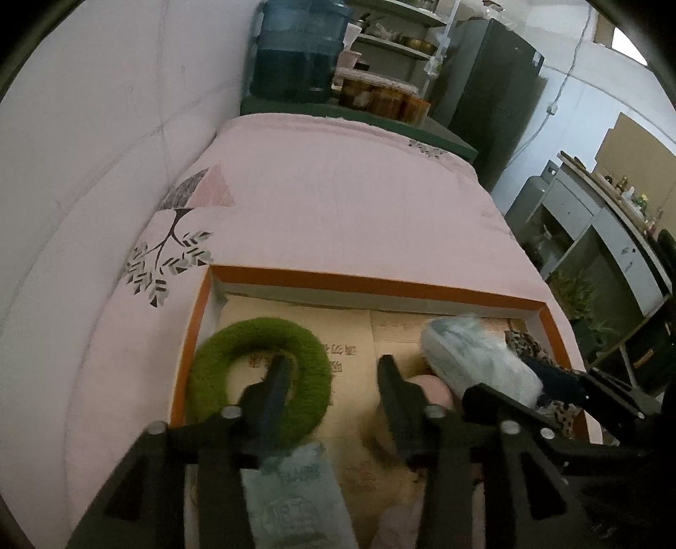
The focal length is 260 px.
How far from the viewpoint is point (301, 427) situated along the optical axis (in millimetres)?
106

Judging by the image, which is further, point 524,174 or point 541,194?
point 524,174

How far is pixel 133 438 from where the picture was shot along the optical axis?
0.314 feet

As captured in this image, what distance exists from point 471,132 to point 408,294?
6.427ft

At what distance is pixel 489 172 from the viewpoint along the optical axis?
67.49 inches

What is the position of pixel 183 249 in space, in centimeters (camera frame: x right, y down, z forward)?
(-12.3, -3.7, 18.3)

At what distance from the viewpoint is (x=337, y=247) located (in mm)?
221

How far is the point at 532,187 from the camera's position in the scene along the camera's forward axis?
112.1 centimetres

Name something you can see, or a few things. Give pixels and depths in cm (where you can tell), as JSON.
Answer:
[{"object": "green ring", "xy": [257, 382]}, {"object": "orange-rimmed box", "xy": [372, 285], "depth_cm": 16.2}, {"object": "pink bedspread", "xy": [338, 198], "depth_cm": 26.9}, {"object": "pale tissue pack", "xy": [478, 365], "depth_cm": 12.5}, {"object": "leopard-print cloth", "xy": [528, 346], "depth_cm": 15.6}]

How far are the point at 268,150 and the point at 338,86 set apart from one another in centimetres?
56.7

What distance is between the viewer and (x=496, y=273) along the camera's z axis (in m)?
0.26

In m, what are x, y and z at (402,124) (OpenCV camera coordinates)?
(0.203, -0.519, 0.644)

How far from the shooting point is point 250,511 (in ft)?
0.24

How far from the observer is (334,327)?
165mm

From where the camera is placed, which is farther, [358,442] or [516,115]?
[516,115]

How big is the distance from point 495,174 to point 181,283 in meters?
2.38

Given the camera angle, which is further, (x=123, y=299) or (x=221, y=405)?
(x=123, y=299)

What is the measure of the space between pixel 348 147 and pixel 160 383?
0.40m
